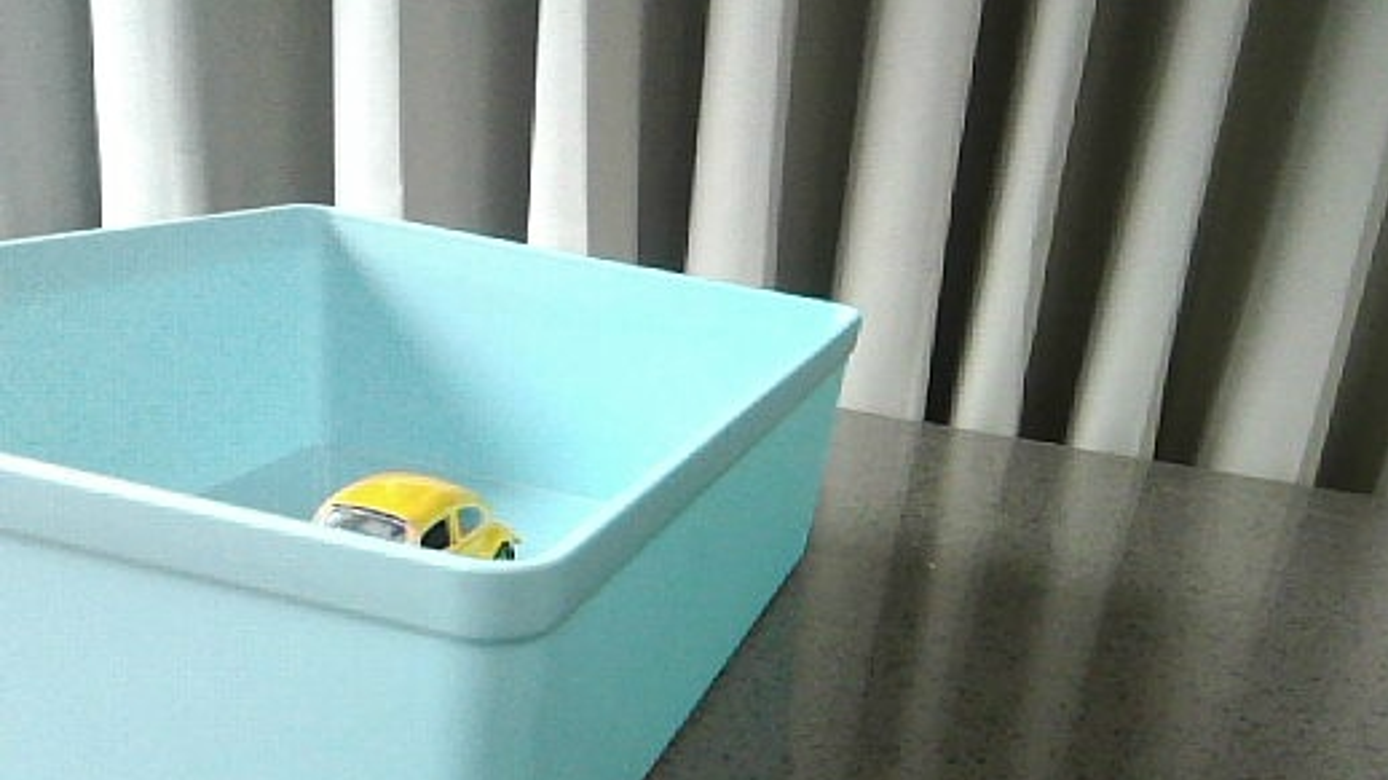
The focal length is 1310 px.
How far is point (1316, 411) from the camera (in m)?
0.752
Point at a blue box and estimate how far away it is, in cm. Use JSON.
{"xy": [325, 770], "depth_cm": 24.7}
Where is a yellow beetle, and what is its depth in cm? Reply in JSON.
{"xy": [419, 515], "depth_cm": 40.3}
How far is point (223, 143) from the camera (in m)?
0.792
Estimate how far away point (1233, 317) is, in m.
0.760
